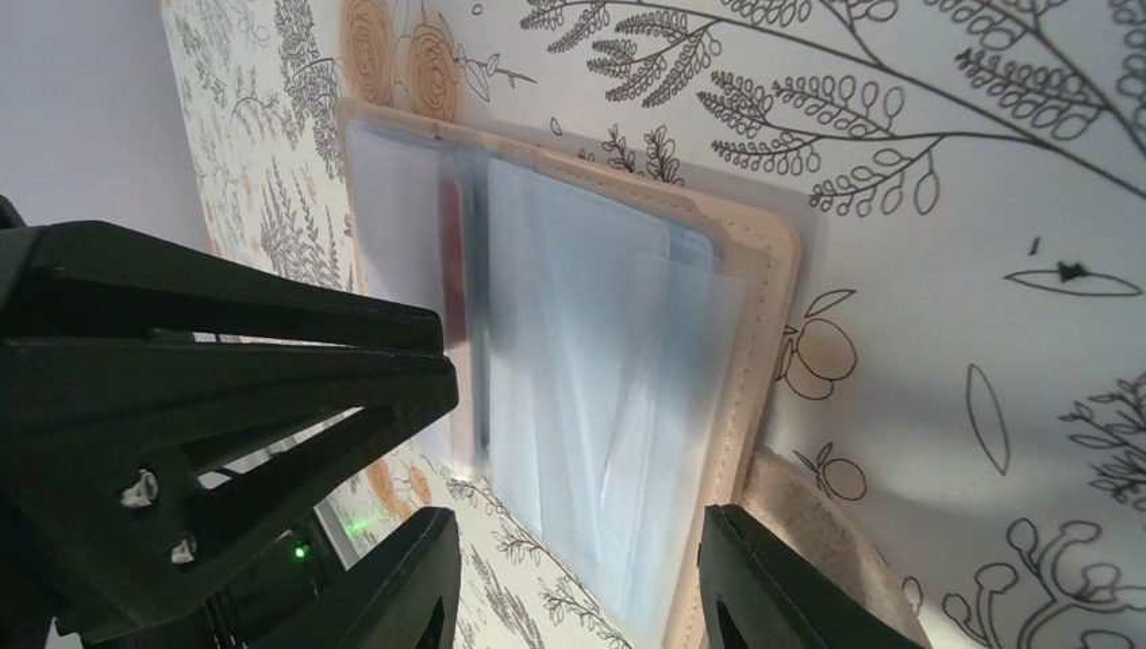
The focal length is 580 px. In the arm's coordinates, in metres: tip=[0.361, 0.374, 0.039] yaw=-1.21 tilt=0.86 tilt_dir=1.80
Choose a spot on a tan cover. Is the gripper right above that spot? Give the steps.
Tan cover: at (753, 235)
Where the gripper would land: (694, 474)
Gap right in the picture ≈ 0.008 m
Gap up in the picture ≈ 0.047 m
Picture right, in the arm's axes = (cos(yaw), sin(yaw)) = (cos(-1.21), sin(-1.21)) = (0.353, -0.936)
Picture up, in the arm's axes = (-sin(yaw), cos(yaw)) = (0.936, 0.353)
Move = gap right · picture right + gap up · picture up = 0.008 · (0.353, -0.936) + 0.047 · (0.936, 0.353) = (0.047, 0.009) m
New position = tip + move = (0.361, 0.374) + (0.047, 0.009) = (0.408, 0.383) m
Distance to move = √(0.047² + 0.009²) = 0.048 m
Lined up (within 0.02 m)? 0.048 ≥ 0.02, so no
